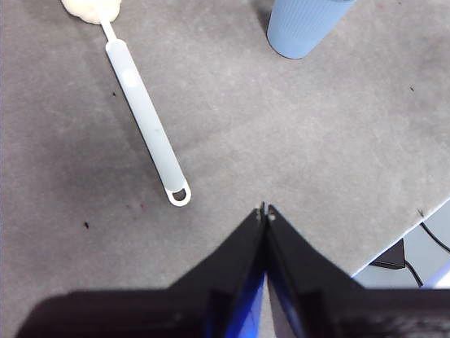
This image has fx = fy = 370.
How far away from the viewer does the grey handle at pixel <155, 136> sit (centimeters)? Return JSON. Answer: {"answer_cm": 32.5}
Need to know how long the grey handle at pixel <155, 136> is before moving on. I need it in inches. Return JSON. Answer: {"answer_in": 6.6}
